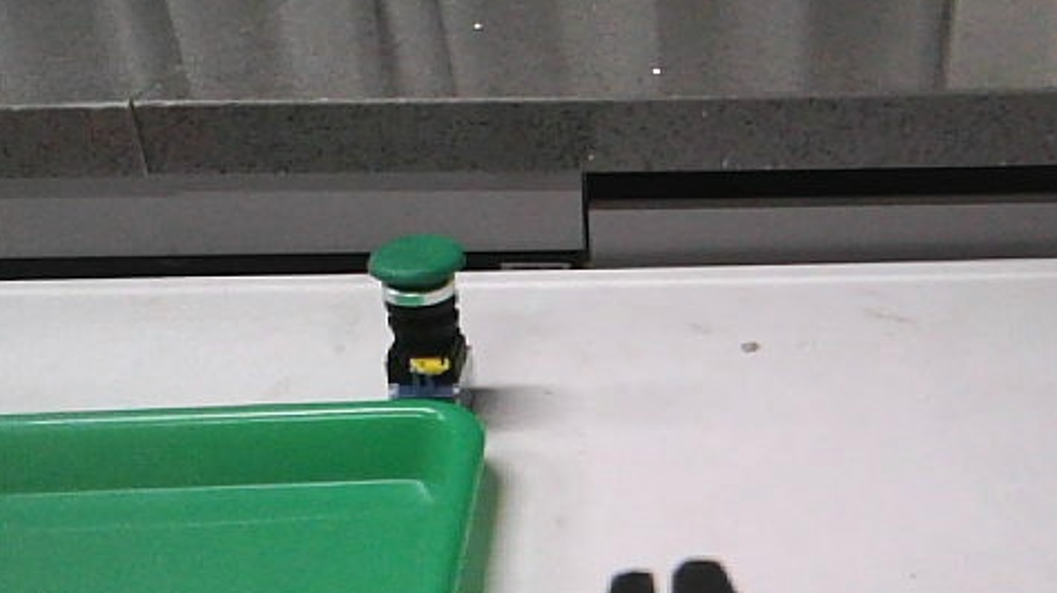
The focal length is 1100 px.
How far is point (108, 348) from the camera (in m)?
0.529
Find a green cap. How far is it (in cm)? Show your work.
Location: (411, 264)
Opposite edges: (371, 263), (464, 263)
Apparent span = 464 - 371 = 93 px
True span ≈ 3.6 cm
Depth = focal length * true span / apparent span = 1100 * 3.6 / 93 = 42.6 cm
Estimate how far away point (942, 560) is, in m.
0.386
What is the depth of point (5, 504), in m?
0.418
